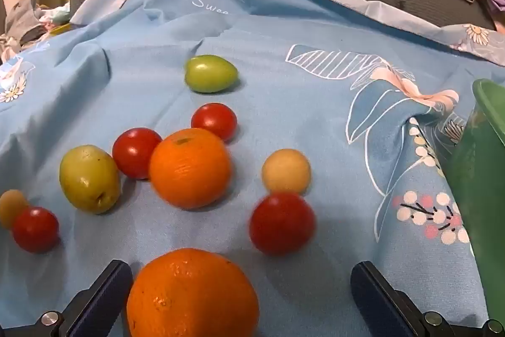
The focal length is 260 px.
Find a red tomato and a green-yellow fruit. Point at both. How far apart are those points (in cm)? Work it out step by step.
Red tomato: pixel (283, 221), depth ≈ 10.9 cm
Green-yellow fruit: pixel (89, 174), depth ≈ 11.3 cm
Difference in the image plane ≈ 9.6 cm
Depth difference = 11.3 - 10.9 = 0.4 cm
Distance = √(difference in the image plane² + depth difference²) = √(9.6² + 0.4²) = 9.6 cm
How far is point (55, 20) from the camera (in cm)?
42.6
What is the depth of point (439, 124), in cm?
18.3
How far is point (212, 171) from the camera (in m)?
0.118
